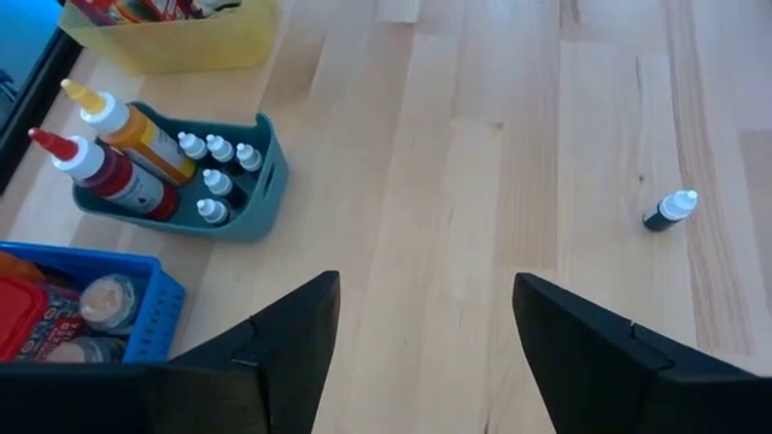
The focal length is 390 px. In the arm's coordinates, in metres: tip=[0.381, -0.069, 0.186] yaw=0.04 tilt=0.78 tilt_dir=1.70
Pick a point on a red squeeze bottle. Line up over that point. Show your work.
Red squeeze bottle: at (103, 170)
Going straight down, the gripper lands at: (428, 355)
Error right in the image ≈ -0.227 m
Error up in the image ≈ 0.120 m
Image right, in the arm's axes = (cos(yaw), sin(yaw)) = (cos(0.04), sin(0.04)) = (0.999, 0.040)
Image up, in the arm's axes = (-sin(yaw), cos(yaw)) = (-0.040, 0.999)
Move = error right × image right + error up × image up = -0.227 × (0.999, 0.040) + 0.120 × (-0.040, 0.999) = (-0.232, 0.111) m
New position = tip + move = (0.381, -0.069) + (-0.232, 0.111) = (0.149, 0.042) m
Distance to move = √((-0.232)² + 0.111²) = 0.257 m
Lined up before moving (within 0.02 m)? 0.257 ≥ 0.02, so no
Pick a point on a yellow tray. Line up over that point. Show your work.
Yellow tray: at (218, 42)
Going straight down, the gripper lands at: (428, 355)
Error right in the image ≈ -0.188 m
Error up in the image ≈ 0.283 m
Image right, in the arm's axes = (cos(yaw), sin(yaw)) = (cos(0.04), sin(0.04)) = (0.999, 0.040)
Image up, in the arm's axes = (-sin(yaw), cos(yaw)) = (-0.040, 0.999)
Move = error right × image right + error up × image up = -0.188 × (0.999, 0.040) + 0.283 × (-0.040, 0.999) = (-0.199, 0.275) m
New position = tip + move = (0.381, -0.069) + (-0.199, 0.275) = (0.182, 0.206) m
Distance to move = √((-0.199)² + 0.275²) = 0.339 m
Lined up before moving (within 0.02 m)? 0.339 ≥ 0.02, so no
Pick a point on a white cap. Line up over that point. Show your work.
White cap: at (247, 156)
Going straight down, the gripper lands at: (428, 355)
Error right in the image ≈ -0.138 m
Error up in the image ≈ 0.150 m
Image right, in the arm's axes = (cos(yaw), sin(yaw)) = (cos(0.04), sin(0.04)) = (0.999, 0.040)
Image up, in the arm's axes = (-sin(yaw), cos(yaw)) = (-0.040, 0.999)
Move = error right × image right + error up × image up = -0.138 × (0.999, 0.040) + 0.150 × (-0.040, 0.999) = (-0.144, 0.144) m
New position = tip + move = (0.381, -0.069) + (-0.144, 0.144) = (0.237, 0.075) m
Distance to move = √((-0.144)² + 0.144²) = 0.204 m
Lined up before moving (within 0.02 m)? 0.204 ≥ 0.02, so no
